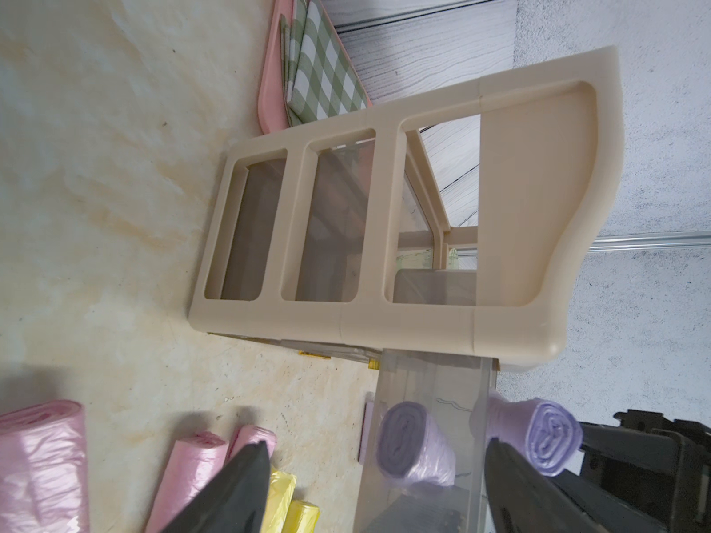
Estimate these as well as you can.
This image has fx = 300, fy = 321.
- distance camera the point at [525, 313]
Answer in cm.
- The point at [525, 313] sits about 13.4 cm away.
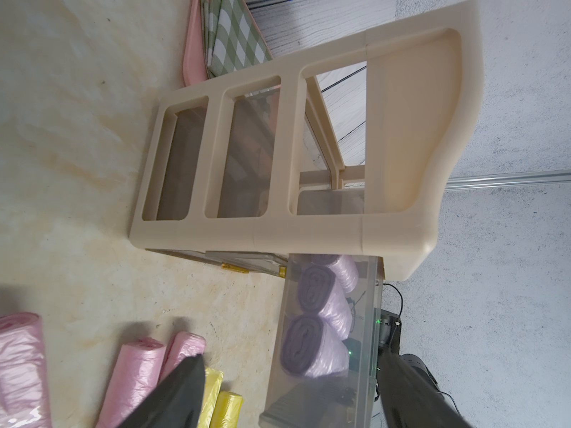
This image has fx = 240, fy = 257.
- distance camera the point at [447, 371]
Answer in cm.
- The point at [447, 371] sits about 69.4 cm away.
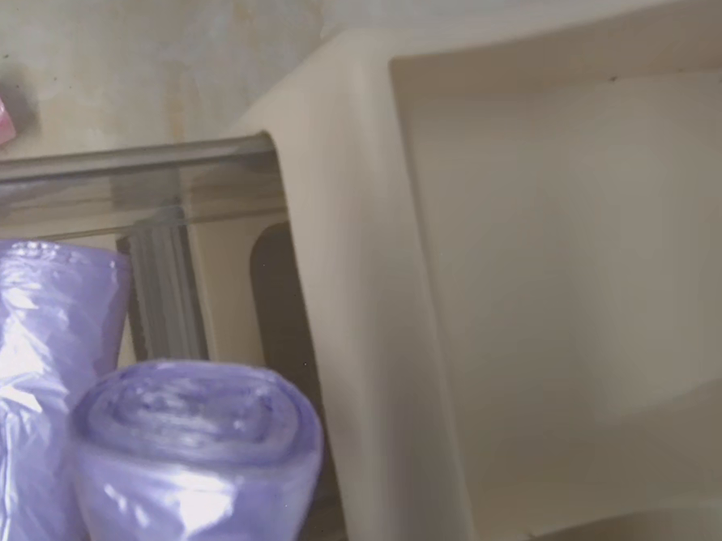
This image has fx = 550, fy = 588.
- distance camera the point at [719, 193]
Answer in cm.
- The point at [719, 193] sits about 18.7 cm away.
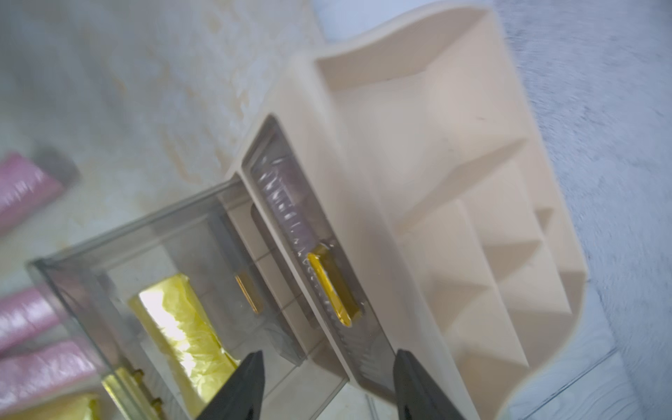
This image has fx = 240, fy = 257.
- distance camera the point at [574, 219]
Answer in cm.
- The point at [574, 219] sits about 34.3 cm away.
